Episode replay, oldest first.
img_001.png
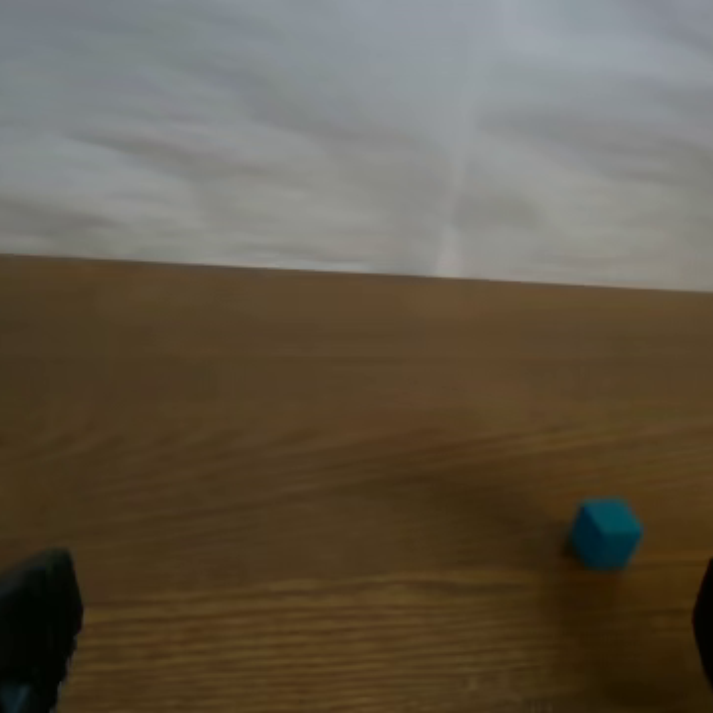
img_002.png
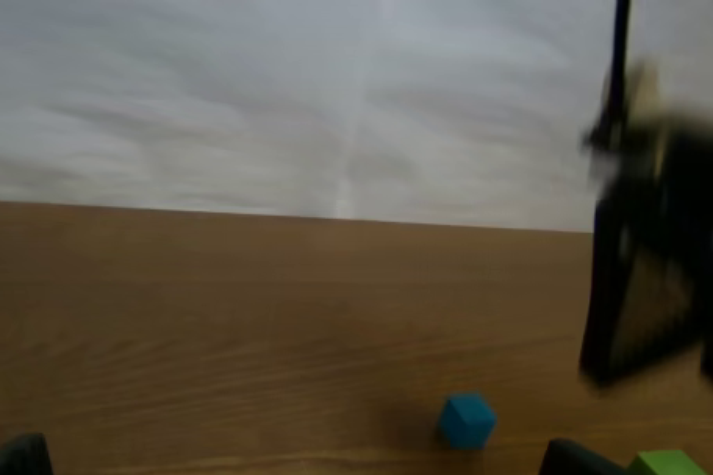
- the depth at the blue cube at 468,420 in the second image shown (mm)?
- 348 millimeters
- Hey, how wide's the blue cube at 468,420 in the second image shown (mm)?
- 39 millimeters
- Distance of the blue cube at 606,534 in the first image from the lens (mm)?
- 347 millimeters
